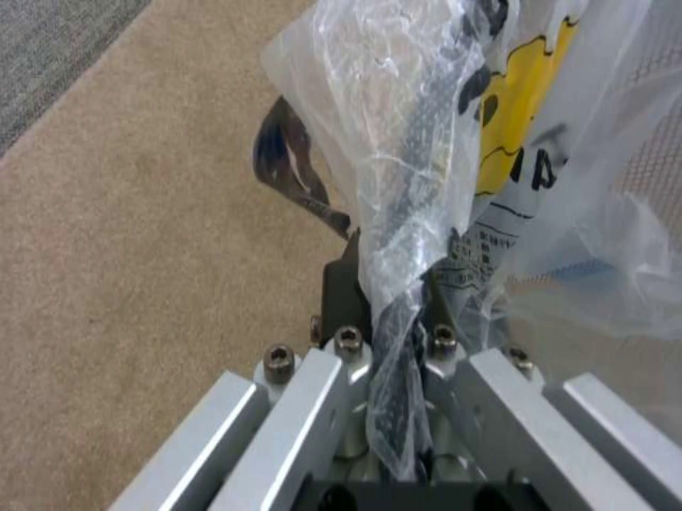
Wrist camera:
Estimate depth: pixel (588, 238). ~0.203 meters
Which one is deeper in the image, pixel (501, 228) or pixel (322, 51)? pixel (501, 228)
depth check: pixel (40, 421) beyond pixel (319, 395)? yes
